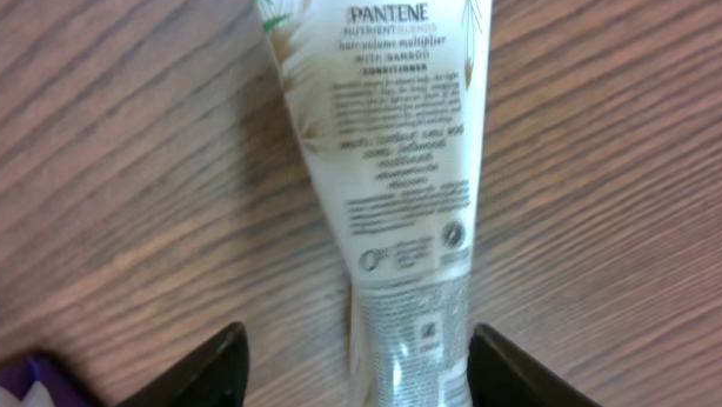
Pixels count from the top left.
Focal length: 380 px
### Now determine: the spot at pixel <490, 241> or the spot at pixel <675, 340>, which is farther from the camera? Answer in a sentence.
Checking the spot at pixel <490, 241> against the spot at pixel <675, 340>, the farther from the camera turns out to be the spot at pixel <675, 340>.

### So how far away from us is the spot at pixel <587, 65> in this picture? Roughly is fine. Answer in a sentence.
The z-distance from the camera to the spot at pixel <587, 65> is 14cm.

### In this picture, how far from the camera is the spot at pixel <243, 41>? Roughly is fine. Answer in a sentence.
Looking through the camera, the spot at pixel <243, 41> is about 12cm away.

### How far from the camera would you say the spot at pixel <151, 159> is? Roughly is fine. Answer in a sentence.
The spot at pixel <151, 159> has a depth from the camera of 13cm.

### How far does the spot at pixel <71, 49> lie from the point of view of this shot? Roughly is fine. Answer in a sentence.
In this image, the depth of the spot at pixel <71, 49> is roughly 12cm.

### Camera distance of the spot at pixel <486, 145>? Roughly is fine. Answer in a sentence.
The distance between the lens and the spot at pixel <486, 145> is 14cm.

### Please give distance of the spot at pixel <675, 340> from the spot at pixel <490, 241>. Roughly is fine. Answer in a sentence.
Between the spot at pixel <675, 340> and the spot at pixel <490, 241>, the distance is 12cm.

